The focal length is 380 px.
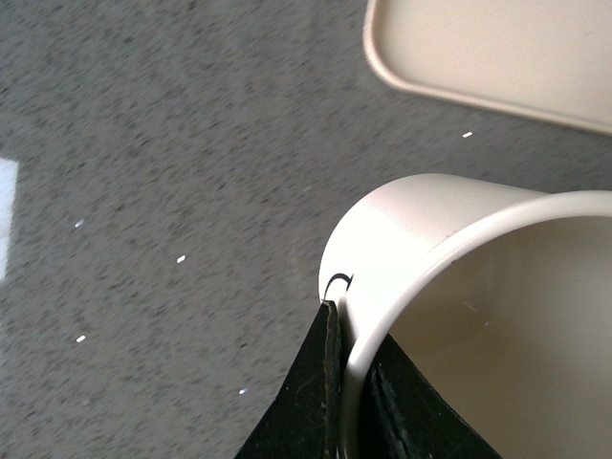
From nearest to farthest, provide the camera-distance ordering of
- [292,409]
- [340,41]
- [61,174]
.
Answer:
[292,409]
[61,174]
[340,41]

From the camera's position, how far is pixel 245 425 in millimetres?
234

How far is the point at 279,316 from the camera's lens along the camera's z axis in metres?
0.24

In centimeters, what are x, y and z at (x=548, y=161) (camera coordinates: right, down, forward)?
(16.6, -5.1, 25.8)

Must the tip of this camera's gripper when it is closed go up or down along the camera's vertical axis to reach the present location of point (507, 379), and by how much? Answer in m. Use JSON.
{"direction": "down", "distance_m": 0.033}

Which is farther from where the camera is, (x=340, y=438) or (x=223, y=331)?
(x=223, y=331)

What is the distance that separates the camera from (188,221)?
0.23 metres

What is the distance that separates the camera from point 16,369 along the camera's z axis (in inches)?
8.75

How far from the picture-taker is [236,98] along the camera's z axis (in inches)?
9.47

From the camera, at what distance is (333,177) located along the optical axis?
0.24m

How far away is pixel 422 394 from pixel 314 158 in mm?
193

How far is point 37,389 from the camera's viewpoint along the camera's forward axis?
0.22 metres

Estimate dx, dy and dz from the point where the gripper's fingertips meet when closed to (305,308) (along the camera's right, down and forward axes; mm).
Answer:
(-9, 25, 139)

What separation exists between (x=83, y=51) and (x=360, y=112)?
0.18 meters

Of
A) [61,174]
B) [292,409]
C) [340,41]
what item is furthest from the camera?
[340,41]

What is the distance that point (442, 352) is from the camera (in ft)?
0.54

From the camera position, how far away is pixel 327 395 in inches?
2.61

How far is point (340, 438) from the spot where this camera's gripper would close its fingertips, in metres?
0.03

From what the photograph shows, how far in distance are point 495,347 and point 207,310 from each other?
159 mm

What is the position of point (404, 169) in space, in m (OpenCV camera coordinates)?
(0.065, -0.043, 0.248)

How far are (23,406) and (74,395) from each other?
29 millimetres

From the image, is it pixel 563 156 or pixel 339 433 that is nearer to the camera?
pixel 339 433

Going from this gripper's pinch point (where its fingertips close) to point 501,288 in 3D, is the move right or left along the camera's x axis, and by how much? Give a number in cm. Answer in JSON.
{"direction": "right", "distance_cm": 7.6}

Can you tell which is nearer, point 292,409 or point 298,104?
point 292,409

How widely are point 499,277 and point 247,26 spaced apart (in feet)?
0.69

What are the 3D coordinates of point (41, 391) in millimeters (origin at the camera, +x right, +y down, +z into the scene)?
(-156, 92, 223)

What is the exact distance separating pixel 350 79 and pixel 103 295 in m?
0.20
